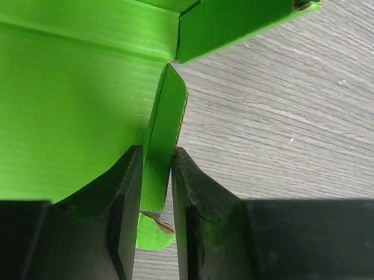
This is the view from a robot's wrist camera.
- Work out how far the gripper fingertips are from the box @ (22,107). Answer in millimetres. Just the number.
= 64
